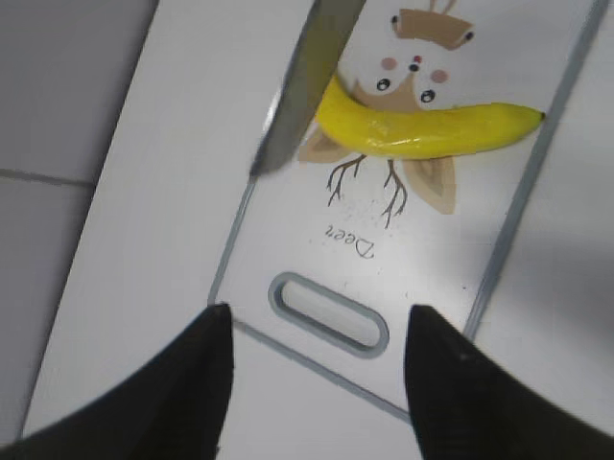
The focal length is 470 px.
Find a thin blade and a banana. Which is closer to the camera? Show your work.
Thin blade: pixel (299, 112), depth ≈ 41.6 cm
Banana: pixel (425, 134), depth ≈ 34.1 cm
Depths: 34.1 < 41.6
Answer: banana
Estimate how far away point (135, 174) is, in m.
0.49
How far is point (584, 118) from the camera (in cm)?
33.7
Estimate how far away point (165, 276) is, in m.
0.47
